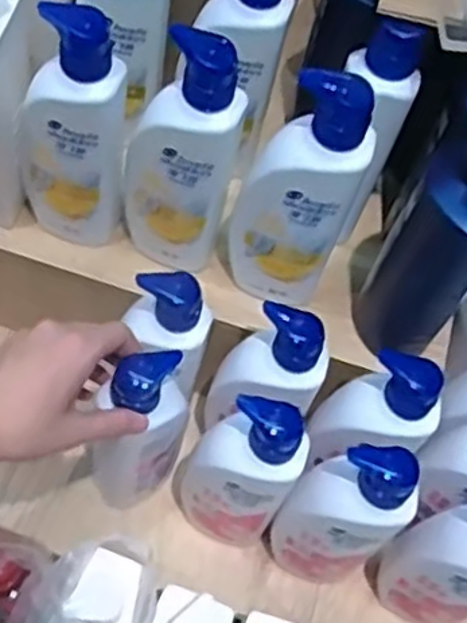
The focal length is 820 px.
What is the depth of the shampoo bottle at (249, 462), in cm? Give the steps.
Edge pixels: (283, 401), (199, 531)
True span ≈ 12.1 cm
Span in pixels = sqrt((283 - 199)^2 + (531 - 401)^2) = 155 px
Depth = focal length * true span / span in pixels = 820 * 12.1 / 155 = 64.0 cm
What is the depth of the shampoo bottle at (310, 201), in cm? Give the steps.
Edge pixels: (351, 73), (253, 295)
True span ≈ 17.8 cm
Span in pixels = sqrt((351 - 253)^2 + (295 - 73)^2) = 243 px
Depth = focal length * true span / span in pixels = 820 * 17.8 / 243 = 60.1 cm
